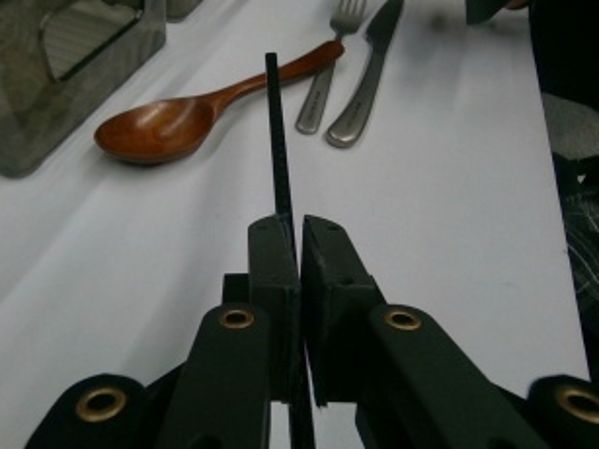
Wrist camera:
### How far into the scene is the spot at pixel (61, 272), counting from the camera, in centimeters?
Around 17 cm.

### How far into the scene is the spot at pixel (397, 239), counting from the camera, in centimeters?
Around 21 cm.

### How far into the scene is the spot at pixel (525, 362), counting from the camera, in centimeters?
Around 19 cm.

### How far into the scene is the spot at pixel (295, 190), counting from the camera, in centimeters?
Around 22 cm.

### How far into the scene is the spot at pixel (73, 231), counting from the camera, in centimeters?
Around 18 cm.

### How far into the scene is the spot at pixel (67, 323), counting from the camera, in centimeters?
Around 15 cm.

